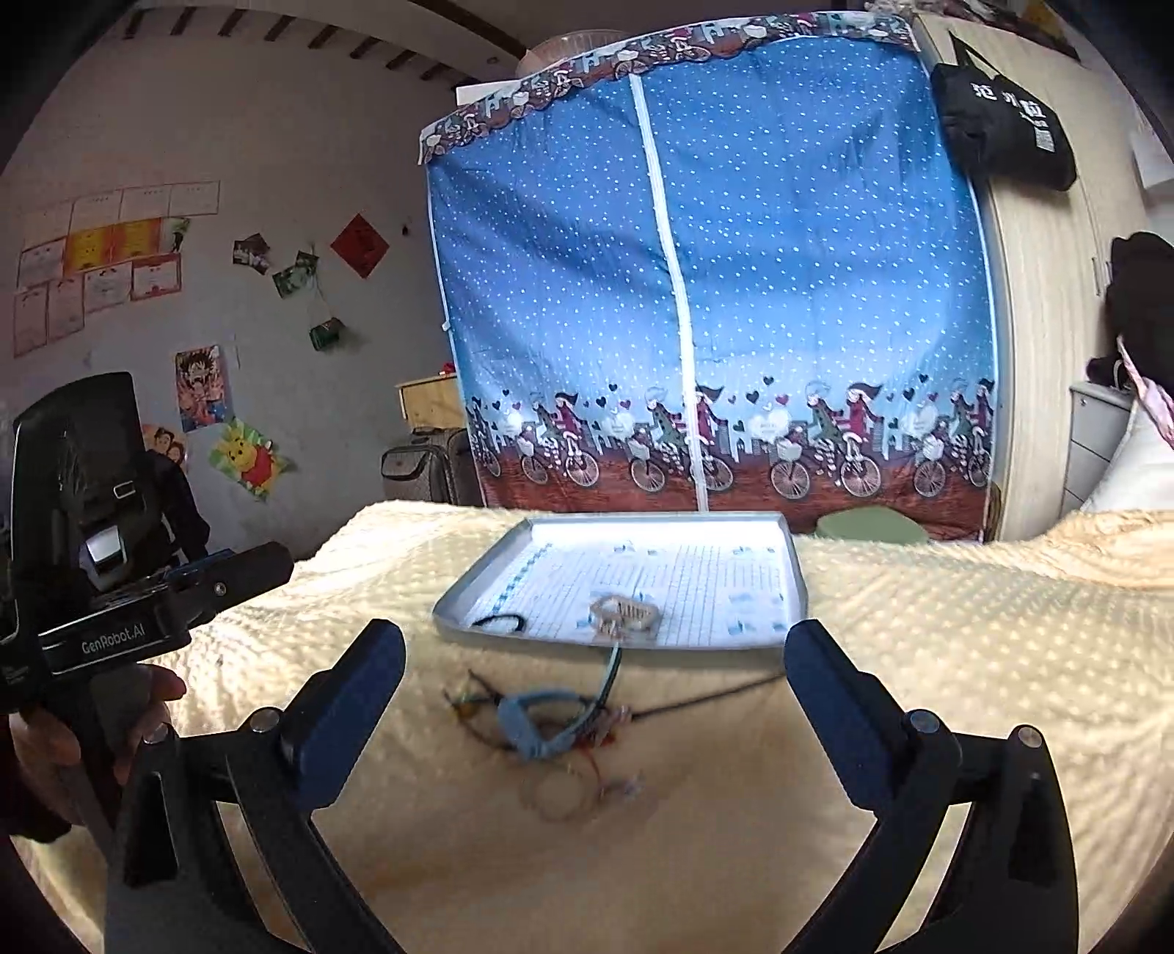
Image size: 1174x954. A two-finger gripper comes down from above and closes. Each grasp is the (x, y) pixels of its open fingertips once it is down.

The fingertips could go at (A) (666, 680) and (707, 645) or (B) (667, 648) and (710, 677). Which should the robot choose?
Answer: A

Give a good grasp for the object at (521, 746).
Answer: [[586, 680], [640, 690]]

